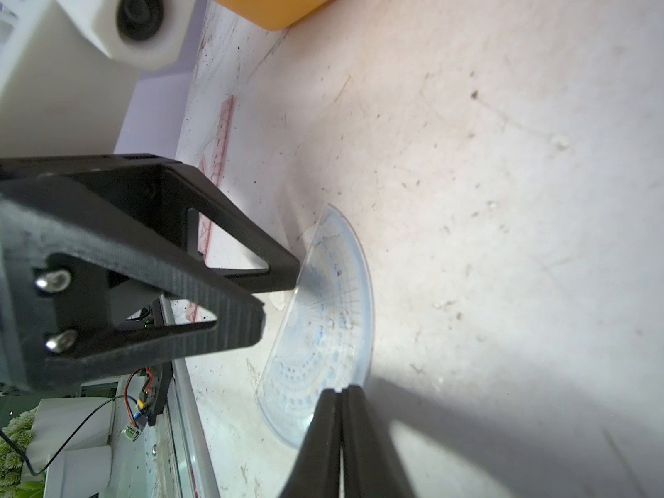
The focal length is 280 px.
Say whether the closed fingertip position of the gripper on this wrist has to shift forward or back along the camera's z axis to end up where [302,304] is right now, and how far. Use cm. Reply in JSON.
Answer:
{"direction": "forward", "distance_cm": 3.9}

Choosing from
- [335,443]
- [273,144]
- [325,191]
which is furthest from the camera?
[273,144]

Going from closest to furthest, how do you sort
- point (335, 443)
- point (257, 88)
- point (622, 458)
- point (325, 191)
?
point (622, 458) < point (335, 443) < point (325, 191) < point (257, 88)

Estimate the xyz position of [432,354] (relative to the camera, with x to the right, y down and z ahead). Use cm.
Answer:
(2.9, 2.8, 8.0)

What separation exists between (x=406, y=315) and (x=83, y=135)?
0.147 meters

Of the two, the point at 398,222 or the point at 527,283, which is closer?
the point at 527,283

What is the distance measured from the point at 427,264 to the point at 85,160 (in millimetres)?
142

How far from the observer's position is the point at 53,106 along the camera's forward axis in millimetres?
103

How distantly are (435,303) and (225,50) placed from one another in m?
0.369

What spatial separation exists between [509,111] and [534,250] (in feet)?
0.111

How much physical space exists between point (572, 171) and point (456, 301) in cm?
3.8

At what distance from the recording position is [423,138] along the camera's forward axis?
0.290 ft

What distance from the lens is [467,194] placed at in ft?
0.248

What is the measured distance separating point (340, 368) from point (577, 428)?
2.80 inches

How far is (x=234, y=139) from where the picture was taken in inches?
9.79

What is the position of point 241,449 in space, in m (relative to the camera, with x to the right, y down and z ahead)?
(-0.051, 0.107, 0.163)

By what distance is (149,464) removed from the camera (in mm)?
317

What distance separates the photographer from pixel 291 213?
153mm

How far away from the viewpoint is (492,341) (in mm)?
68

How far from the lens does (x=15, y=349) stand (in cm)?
9.3

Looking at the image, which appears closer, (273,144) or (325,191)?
(325,191)

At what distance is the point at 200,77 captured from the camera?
42.8cm

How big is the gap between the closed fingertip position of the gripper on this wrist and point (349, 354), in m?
0.016

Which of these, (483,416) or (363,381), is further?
(363,381)

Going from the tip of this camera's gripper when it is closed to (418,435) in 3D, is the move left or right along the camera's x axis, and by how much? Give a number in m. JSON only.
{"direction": "right", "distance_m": 0.022}

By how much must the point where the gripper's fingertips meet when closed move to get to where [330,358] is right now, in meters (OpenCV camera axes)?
(-0.004, -0.008, 0.018)

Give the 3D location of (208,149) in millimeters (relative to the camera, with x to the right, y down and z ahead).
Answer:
(-142, -108, 325)
